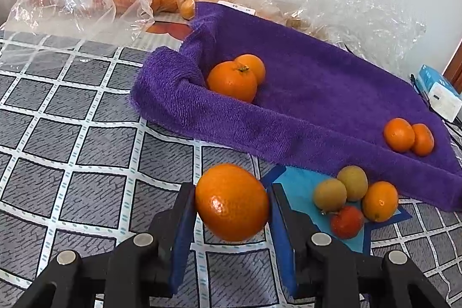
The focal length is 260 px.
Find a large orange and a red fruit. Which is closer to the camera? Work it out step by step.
Large orange: pixel (234, 79), depth ≈ 19.9 cm
Red fruit: pixel (346, 224), depth ≈ 15.1 cm
Depths: 15.1 < 19.9
Answer: red fruit
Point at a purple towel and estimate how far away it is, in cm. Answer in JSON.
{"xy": [323, 106], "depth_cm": 27.0}
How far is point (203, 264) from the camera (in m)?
0.123
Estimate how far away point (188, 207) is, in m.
0.096
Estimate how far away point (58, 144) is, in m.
0.147
